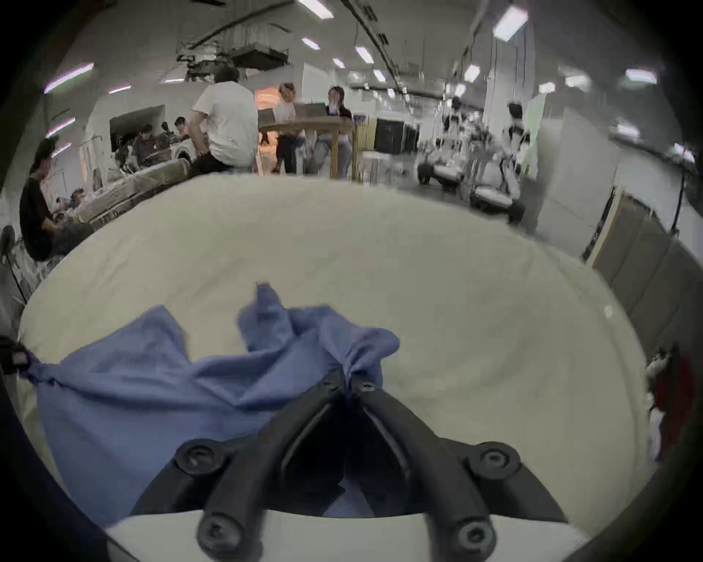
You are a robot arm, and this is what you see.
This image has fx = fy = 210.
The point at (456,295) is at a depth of 0.267 m.
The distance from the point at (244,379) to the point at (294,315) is 0.073 m.
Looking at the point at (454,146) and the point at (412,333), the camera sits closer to the point at (412,333).
